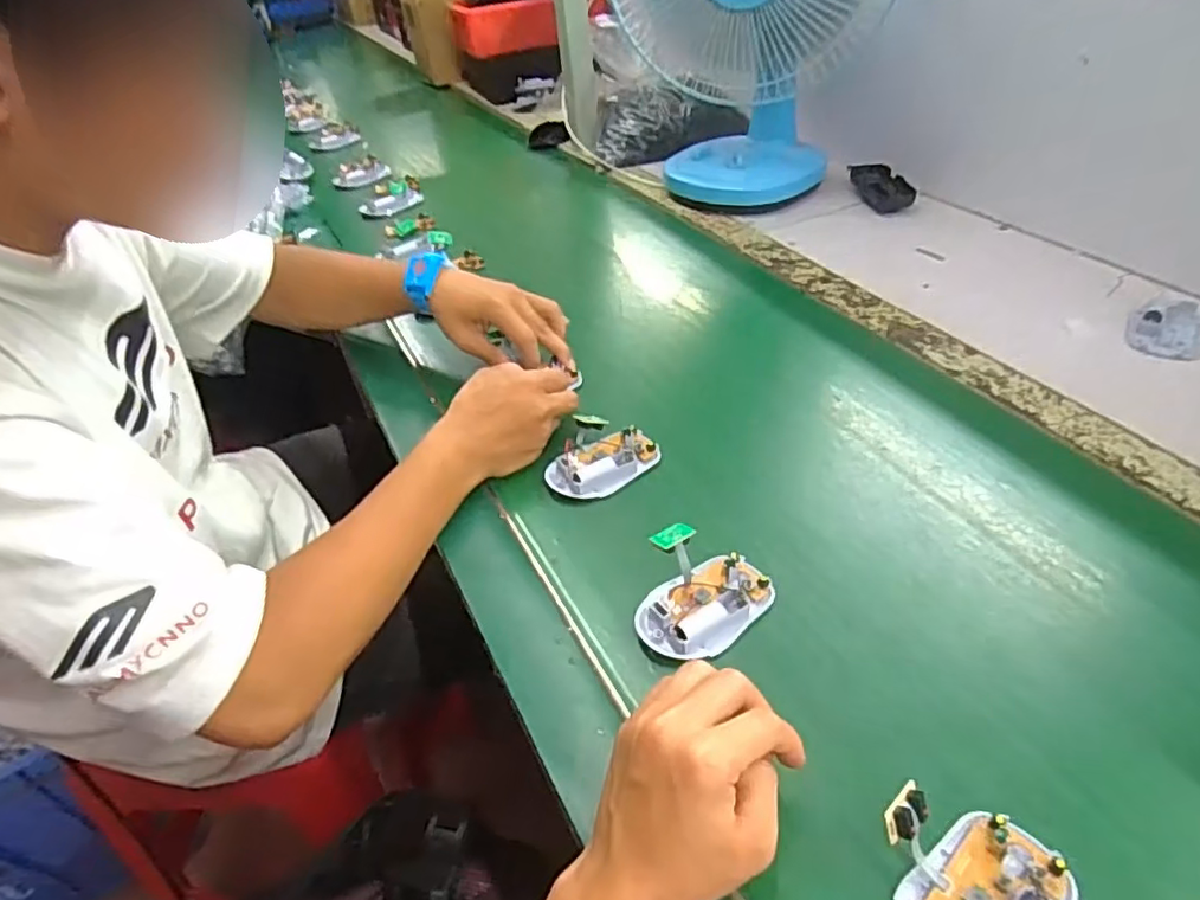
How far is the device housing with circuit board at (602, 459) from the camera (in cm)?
59.0
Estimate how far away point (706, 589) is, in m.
0.439
